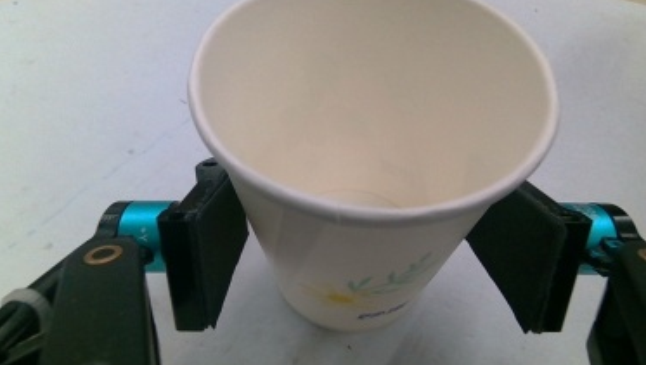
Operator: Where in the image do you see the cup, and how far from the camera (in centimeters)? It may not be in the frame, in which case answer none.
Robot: <369, 125>, 10.4 cm
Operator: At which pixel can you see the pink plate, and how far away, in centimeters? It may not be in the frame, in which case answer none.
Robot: none
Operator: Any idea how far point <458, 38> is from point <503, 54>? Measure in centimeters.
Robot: 1.2
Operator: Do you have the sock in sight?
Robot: no
